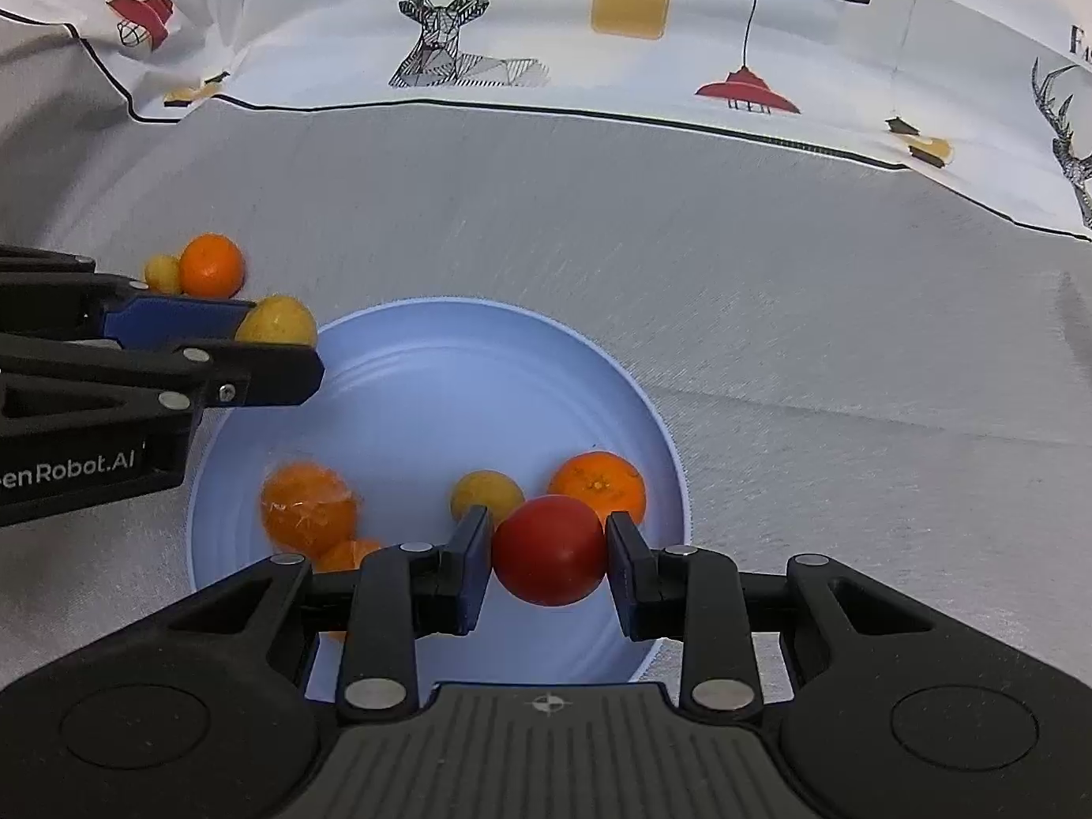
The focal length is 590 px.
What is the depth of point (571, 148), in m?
0.36
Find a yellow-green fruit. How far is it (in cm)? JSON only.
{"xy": [281, 320], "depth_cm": 16.6}
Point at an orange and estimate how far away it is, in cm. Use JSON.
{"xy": [602, 480], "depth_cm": 21.6}
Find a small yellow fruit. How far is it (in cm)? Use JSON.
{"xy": [163, 266], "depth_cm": 28.2}
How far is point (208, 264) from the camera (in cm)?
27.8
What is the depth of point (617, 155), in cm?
35.6
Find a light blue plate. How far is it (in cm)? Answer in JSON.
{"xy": [435, 391], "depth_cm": 26.3}
